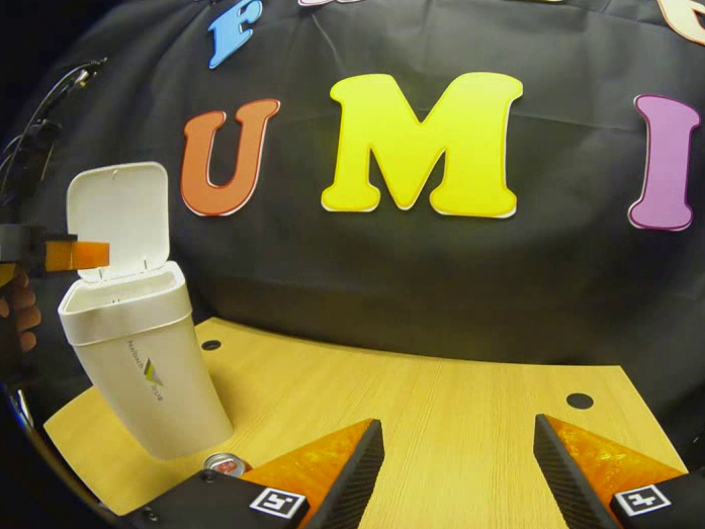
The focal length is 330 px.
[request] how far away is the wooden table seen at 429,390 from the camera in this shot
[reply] 0.562 meters.
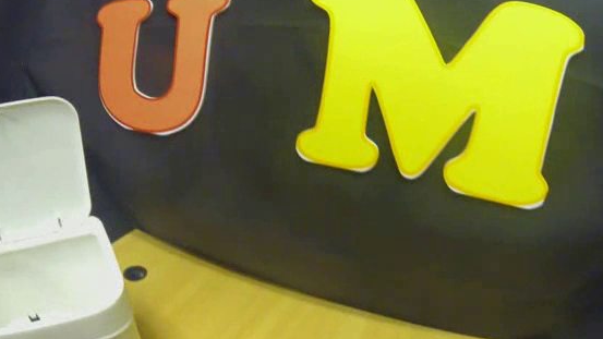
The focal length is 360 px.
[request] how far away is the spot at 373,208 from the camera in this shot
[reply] 0.506 meters.
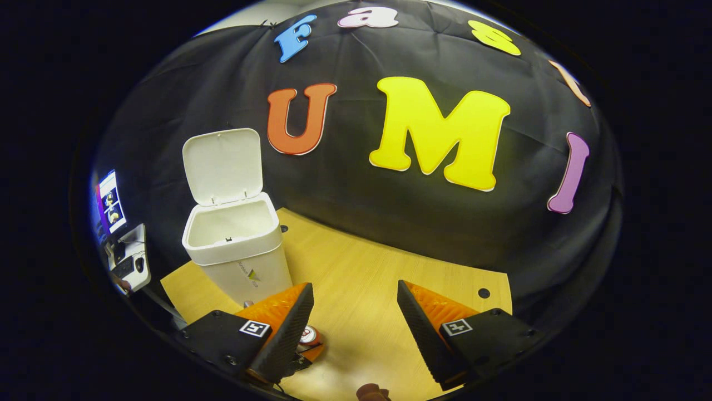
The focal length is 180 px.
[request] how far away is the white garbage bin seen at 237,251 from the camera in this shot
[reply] 0.251 meters.
